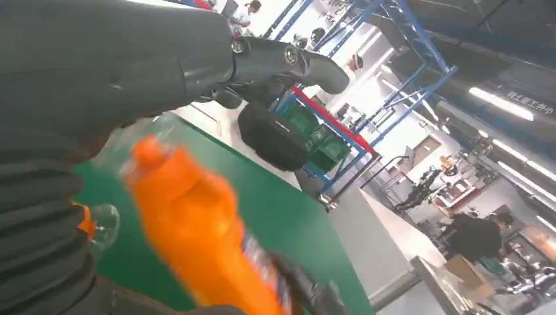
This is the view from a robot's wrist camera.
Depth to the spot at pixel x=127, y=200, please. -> Around 16.8 inches
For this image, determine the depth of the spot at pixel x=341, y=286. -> Around 26.4 inches
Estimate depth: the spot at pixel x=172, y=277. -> Around 14.7 inches
